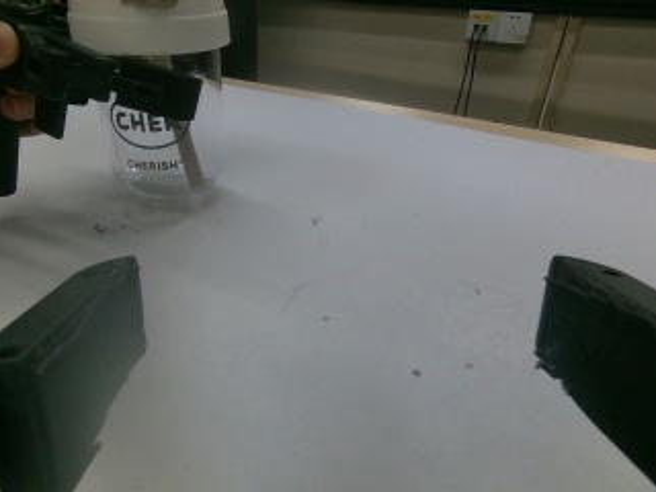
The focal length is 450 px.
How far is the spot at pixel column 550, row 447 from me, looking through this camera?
Around 15.3 centimetres.
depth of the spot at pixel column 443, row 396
I'd say 16.9 centimetres.
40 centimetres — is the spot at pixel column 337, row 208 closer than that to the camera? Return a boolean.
True
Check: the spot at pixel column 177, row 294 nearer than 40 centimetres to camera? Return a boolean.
True
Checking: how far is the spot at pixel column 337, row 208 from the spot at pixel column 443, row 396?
Best guess: 14.9 centimetres.
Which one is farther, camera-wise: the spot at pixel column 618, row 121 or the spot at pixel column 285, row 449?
The spot at pixel column 618, row 121 is the more distant one.
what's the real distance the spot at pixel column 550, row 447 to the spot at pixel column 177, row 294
Looks like 16.5 centimetres.
